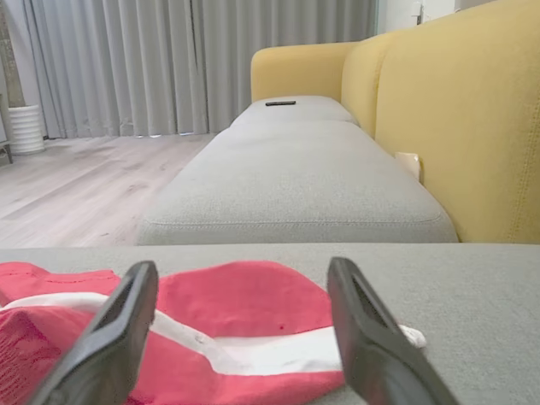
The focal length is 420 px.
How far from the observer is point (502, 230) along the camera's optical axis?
0.651 metres

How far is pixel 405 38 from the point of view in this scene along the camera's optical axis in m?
1.387

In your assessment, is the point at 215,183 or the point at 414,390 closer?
the point at 414,390

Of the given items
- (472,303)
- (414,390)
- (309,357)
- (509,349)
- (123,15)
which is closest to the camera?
(414,390)

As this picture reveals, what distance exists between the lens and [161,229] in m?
0.715

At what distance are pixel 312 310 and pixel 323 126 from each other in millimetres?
1236

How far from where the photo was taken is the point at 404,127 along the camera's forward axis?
121.6 cm

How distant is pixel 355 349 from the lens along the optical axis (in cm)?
8.3

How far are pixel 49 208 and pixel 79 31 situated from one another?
254.6 cm

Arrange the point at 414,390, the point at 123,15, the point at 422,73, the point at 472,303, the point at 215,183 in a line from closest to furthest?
the point at 414,390, the point at 472,303, the point at 215,183, the point at 422,73, the point at 123,15

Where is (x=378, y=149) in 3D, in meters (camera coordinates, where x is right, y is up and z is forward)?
(0.288, 0.140, 1.164)

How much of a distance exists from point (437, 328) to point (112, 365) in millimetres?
304

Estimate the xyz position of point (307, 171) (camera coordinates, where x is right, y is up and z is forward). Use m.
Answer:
(0.074, 0.062, 0.874)

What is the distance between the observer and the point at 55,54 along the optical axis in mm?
3862

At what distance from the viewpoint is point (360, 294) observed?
94mm

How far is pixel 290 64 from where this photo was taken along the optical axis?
2938 millimetres

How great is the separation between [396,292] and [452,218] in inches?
18.66

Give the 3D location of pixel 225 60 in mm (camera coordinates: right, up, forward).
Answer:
(-406, 1259, 3832)

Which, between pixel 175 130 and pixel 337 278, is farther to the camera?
pixel 175 130

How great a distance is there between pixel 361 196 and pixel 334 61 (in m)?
2.333

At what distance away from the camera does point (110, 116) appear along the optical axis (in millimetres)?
4011

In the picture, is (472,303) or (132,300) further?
(472,303)

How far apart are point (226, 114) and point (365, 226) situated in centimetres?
342.6
